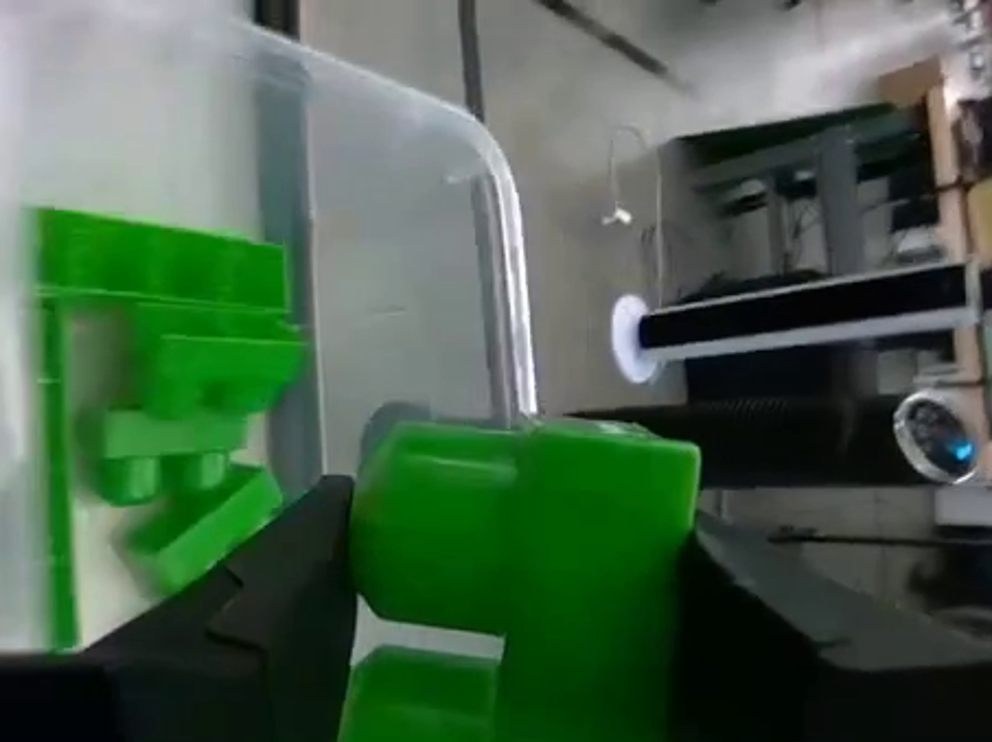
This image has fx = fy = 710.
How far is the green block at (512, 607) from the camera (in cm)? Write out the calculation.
Real span: about 3.7 cm
Endpoints: (361, 595), (678, 622)
Apparent span = sqrt((678 - 361)^2 + (622 - 595)^2) = 318 px
Distance = focal length * real span / apparent span = 710 * 3.7 / 318 = 8.3 cm
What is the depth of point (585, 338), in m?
2.111
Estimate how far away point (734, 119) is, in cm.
298.1
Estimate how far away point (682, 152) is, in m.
2.640
